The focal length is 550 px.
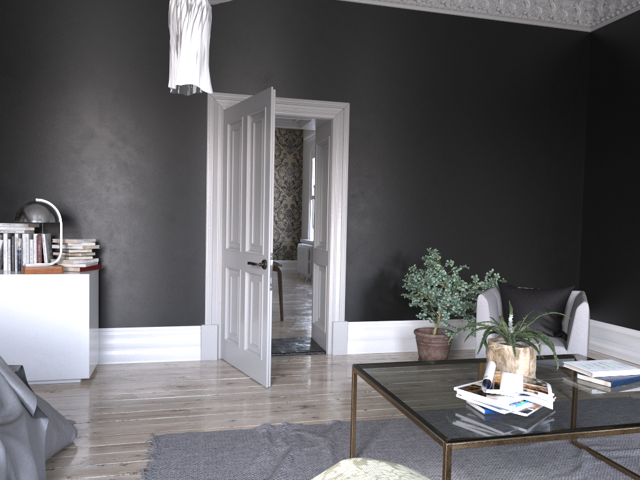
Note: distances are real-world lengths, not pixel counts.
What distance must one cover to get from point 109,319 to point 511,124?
4.57 m

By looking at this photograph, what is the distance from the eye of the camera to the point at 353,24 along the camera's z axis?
18.1ft

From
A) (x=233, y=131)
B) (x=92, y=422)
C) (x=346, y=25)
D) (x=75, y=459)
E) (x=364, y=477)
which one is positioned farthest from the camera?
(x=346, y=25)

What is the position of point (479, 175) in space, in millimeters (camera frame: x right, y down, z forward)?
(1714, -813, 5947)

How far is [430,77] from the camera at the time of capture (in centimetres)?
575

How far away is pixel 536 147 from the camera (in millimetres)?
6101

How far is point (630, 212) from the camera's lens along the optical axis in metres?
5.63

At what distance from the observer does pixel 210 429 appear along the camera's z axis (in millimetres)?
3531

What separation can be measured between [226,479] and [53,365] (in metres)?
2.25

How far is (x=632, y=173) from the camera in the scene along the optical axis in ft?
18.4

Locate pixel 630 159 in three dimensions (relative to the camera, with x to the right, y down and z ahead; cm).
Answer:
(316, -93, 564)

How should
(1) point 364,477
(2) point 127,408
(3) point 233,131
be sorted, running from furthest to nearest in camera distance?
(3) point 233,131 → (2) point 127,408 → (1) point 364,477

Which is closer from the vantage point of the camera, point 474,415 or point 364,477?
point 364,477

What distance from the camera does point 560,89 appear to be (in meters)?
6.14

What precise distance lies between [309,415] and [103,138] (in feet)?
10.1

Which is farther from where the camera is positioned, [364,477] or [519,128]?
[519,128]

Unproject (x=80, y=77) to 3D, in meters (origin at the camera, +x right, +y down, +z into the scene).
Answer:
(-2.12, -1.54, 4.91)

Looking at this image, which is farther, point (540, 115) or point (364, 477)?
point (540, 115)

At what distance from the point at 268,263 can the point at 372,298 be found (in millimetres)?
1690

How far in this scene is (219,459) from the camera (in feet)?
10.1

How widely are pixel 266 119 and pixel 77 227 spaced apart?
2.02 metres

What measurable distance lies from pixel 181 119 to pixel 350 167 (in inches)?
66.9

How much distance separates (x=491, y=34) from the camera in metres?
5.89
